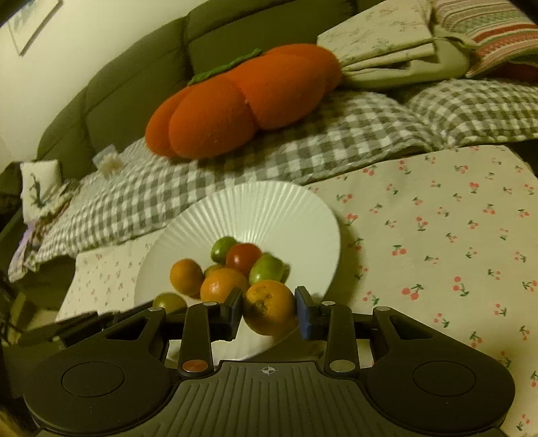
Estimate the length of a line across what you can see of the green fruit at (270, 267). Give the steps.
Real size ≈ 2.9 cm
Edge pixels: (251, 270), (285, 265)
Size in the image = sqrt((285 - 251)^2 + (270 - 265)^2) = 34 px
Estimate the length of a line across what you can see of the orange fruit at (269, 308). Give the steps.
Real size ≈ 2.9 cm
Edge pixels: (269, 279), (269, 335)
Size in the image = 335 - 279 = 56 px
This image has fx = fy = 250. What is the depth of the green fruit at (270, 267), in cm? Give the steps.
Depth = focal length * real size / size in the image = 250 * 2.9 / 34 = 21.3 cm
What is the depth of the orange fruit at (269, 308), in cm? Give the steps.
Depth = focal length * real size / size in the image = 250 * 2.9 / 56 = 12.9 cm
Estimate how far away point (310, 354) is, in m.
0.173
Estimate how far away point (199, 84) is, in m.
0.334
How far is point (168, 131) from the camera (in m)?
0.323
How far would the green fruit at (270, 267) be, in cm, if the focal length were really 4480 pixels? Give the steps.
Depth = focal length * real size / size in the image = 4480 * 2.9 / 34 = 382.1 cm
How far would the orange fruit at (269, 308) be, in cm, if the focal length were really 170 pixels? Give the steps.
Depth = focal length * real size / size in the image = 170 * 2.9 / 56 = 8.8 cm
